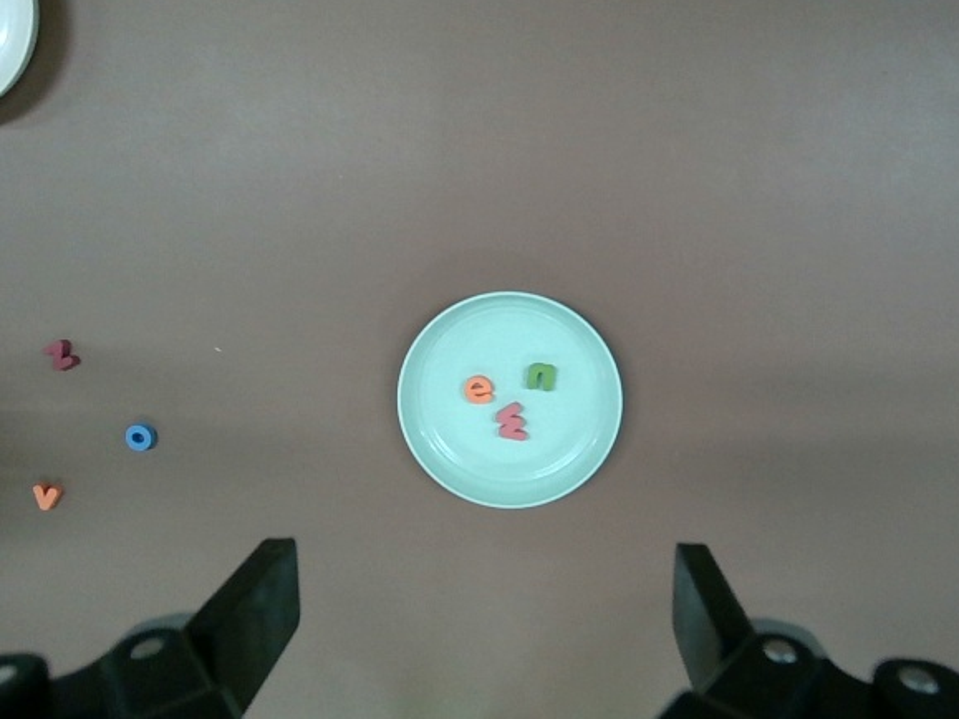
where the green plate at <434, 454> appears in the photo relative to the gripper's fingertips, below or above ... above
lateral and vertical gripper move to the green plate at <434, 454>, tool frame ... left by 3.0 in, down by 4.3 in
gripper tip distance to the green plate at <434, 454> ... 17.1 in
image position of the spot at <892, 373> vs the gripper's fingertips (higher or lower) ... higher
